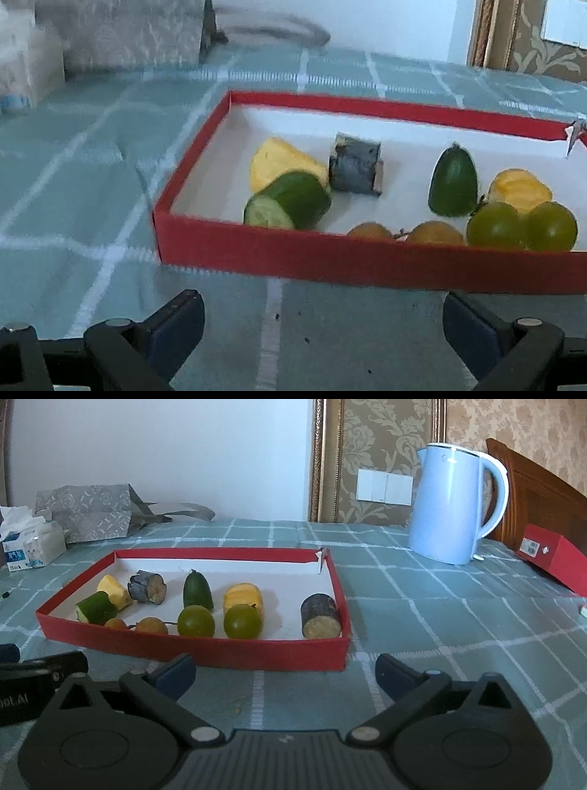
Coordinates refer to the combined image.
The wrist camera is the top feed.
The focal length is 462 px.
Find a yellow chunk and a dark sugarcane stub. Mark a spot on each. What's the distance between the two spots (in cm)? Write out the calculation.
Yellow chunk: at (281, 162), depth ~ 28.3 cm
Dark sugarcane stub: at (356, 165), depth ~ 28.6 cm
Gap in the image plane ~ 4.6 cm
Depth gap = 28.6 - 28.3 = 0.3 cm
Total distance = sqrt(gap in the image plane**2 + depth gap**2) = sqrt(4.6**2 + 0.3**2) = 4.6 cm
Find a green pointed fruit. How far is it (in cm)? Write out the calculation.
Location: (452, 180)
Edge pixels: (431, 177), (478, 184)
Size in the image = sqrt((478 - 431)**2 + (184 - 177)**2) = 48 px
True size ~ 3.1 cm
Depth = focal length * true size / size in the image = 462 * 3.1 / 48 = 29.8 cm
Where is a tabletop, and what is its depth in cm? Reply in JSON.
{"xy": [83, 245], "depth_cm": 23.5}
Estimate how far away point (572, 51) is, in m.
0.740
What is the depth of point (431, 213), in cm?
29.7
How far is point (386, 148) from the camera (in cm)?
37.3
